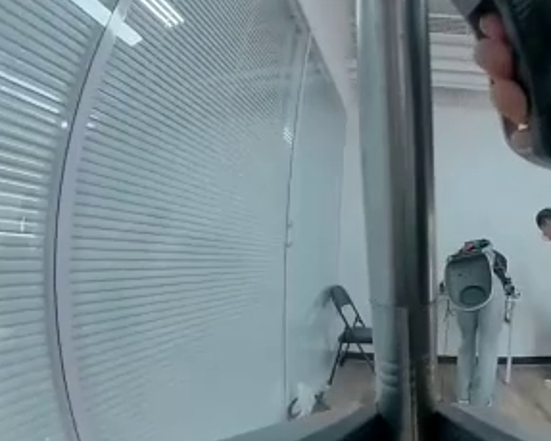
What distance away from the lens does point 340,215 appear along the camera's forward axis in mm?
2518

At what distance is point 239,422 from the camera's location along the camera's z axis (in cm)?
101.3

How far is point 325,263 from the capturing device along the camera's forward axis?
2134 millimetres

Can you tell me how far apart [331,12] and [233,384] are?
239.8 cm

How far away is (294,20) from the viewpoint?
1475 mm

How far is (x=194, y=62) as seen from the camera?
895 millimetres

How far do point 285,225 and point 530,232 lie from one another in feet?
7.901

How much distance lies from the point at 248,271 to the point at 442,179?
2.241m

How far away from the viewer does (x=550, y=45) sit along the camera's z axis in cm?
7.2

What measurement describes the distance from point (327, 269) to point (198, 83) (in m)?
1.586

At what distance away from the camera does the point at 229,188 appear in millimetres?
1091

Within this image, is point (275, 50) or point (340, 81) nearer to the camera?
point (275, 50)

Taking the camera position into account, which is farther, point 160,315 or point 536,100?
point 160,315

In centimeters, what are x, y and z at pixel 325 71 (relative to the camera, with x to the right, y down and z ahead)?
(28.5, -105.0, 199.4)

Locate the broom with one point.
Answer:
(396, 125)

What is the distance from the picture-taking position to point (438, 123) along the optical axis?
259.9 cm

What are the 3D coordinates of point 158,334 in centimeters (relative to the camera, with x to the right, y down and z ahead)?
(-32.2, 28.3, 77.3)

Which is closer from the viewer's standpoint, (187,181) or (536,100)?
(536,100)
